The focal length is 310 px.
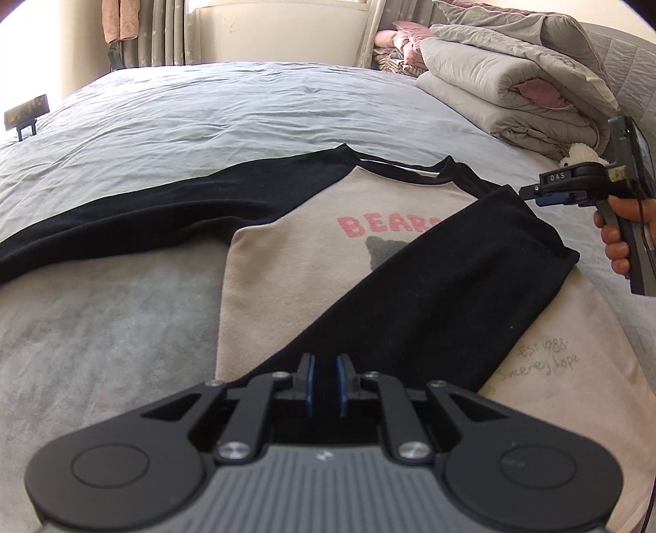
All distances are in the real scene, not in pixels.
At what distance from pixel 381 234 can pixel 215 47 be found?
8.207 feet

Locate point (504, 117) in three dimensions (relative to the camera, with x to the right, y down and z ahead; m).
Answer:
(0.458, -0.434, 0.585)

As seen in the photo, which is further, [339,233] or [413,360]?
[339,233]

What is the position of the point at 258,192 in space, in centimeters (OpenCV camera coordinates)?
(-6.1, -9.0, 27.4)

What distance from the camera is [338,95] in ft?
2.139

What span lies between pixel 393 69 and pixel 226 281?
77.78 inches

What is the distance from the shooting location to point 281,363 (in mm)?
156

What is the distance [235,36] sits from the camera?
1.674 metres

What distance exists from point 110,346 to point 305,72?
1046mm

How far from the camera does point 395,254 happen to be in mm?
227

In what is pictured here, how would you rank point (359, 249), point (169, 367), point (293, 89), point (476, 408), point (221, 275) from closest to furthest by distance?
point (476, 408)
point (169, 367)
point (221, 275)
point (359, 249)
point (293, 89)

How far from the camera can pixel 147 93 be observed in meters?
0.646

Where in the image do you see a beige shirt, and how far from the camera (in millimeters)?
(295,263), 217 millimeters

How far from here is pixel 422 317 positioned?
7.43 inches

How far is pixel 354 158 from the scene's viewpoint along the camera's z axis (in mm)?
341

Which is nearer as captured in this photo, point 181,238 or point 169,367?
point 169,367

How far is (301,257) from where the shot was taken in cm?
22.2

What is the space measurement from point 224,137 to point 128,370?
0.354 metres
